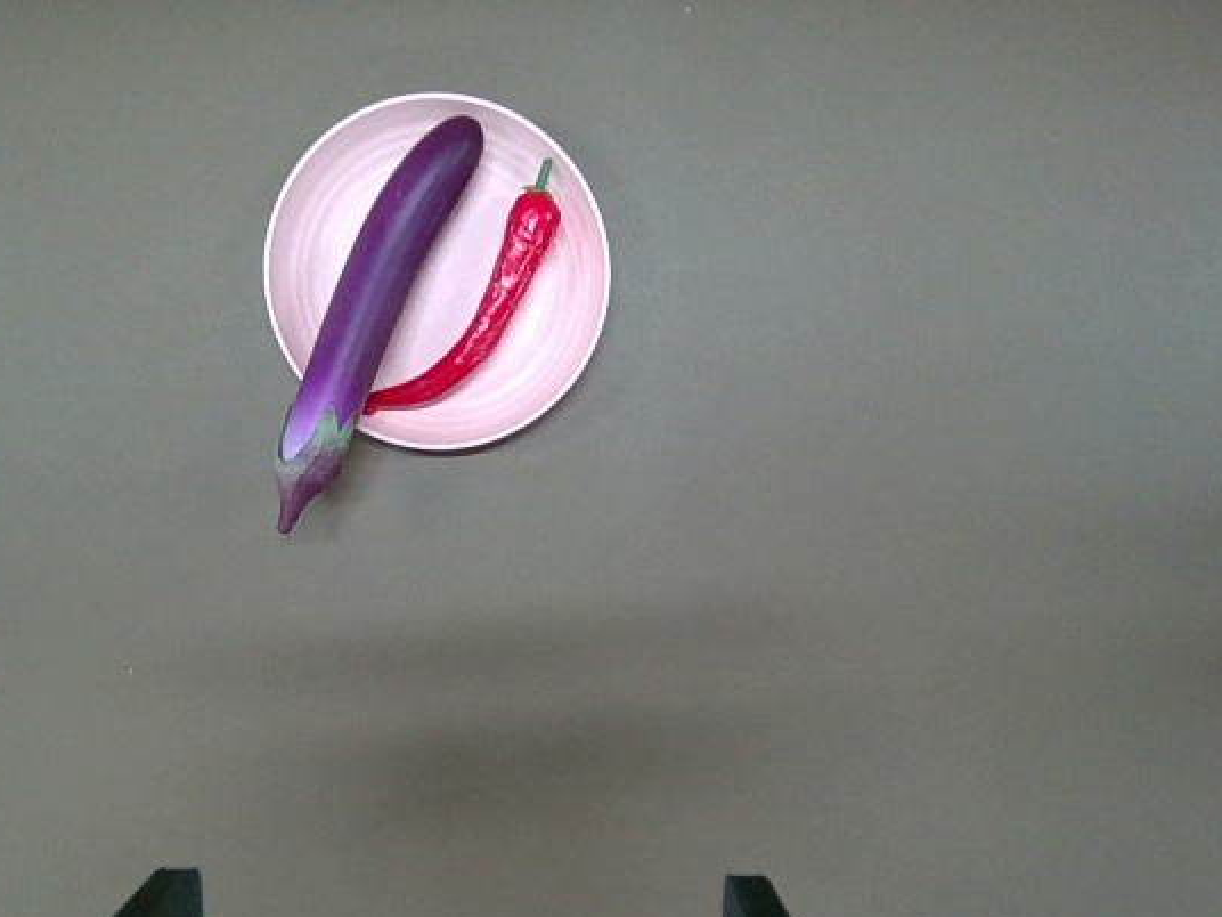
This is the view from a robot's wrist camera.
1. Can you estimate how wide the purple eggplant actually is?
Roughly 3.8 cm
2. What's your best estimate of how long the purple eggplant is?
Roughly 23.8 cm
